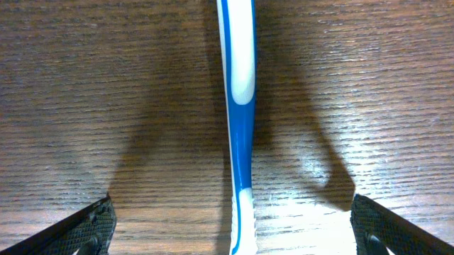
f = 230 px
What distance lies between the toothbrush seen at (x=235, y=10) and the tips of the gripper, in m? approximately 0.074 metres
